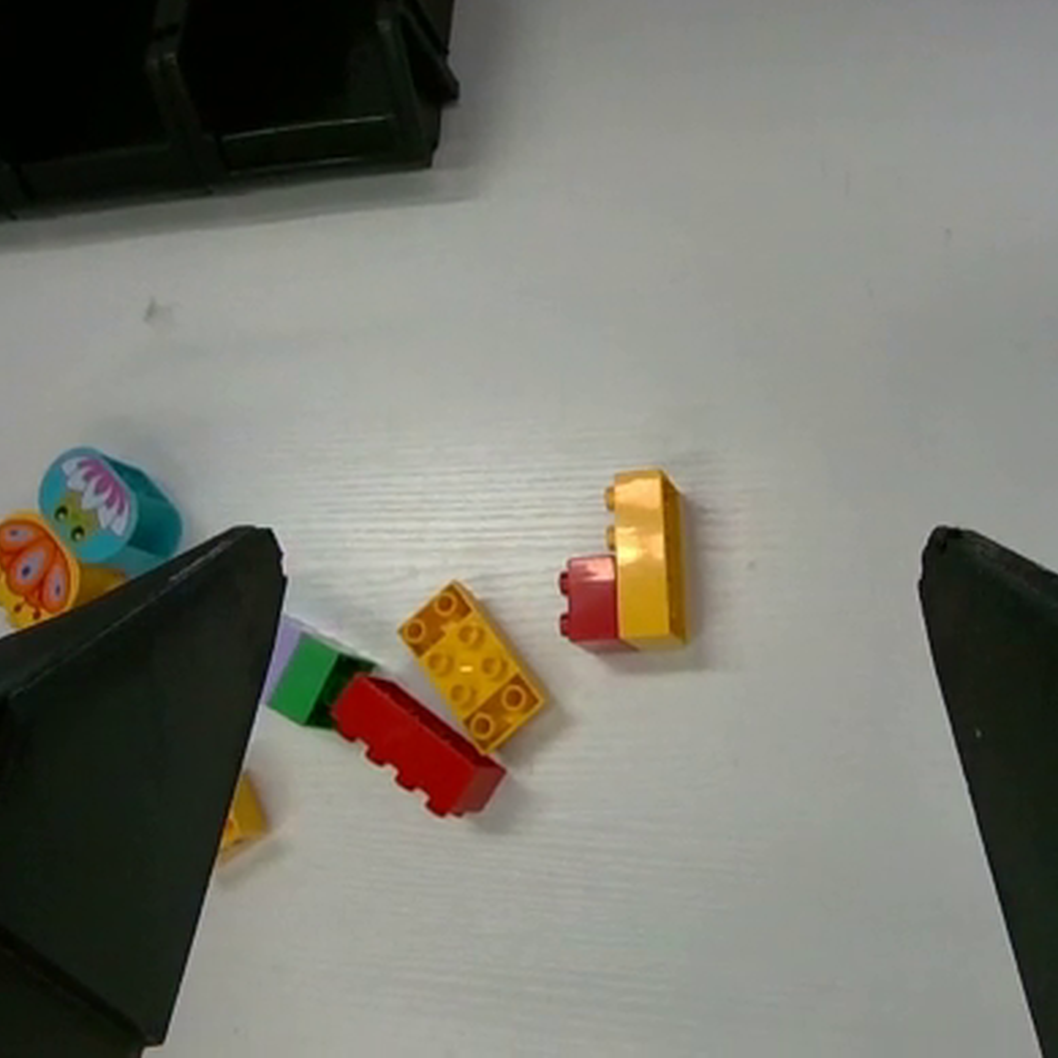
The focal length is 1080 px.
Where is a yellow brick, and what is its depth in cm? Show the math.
Position in the image: (490, 692)
Endpoints: (425, 605), (517, 729)
Apparent span = √((517 − 425)² + (729 − 605)²) = 154 px
Physical span ≈ 6.2 cm
Distance = focal length × physical span ÷ apparent span = 1080 × 6.2 ÷ 154 = 43.5 cm
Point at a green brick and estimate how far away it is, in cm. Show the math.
Position in the image: (316, 670)
Endpoints: (300, 721), (337, 652)
Apparent span = √((337 − 300)² + (721 − 652)²) = 78 px
Physical span ≈ 3.0 cm
Distance = focal length × physical span ÷ apparent span = 1080 × 3.0 ÷ 78 = 41.5 cm
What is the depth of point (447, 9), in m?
0.545
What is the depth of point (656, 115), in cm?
50.0
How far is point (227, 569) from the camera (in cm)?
13.2
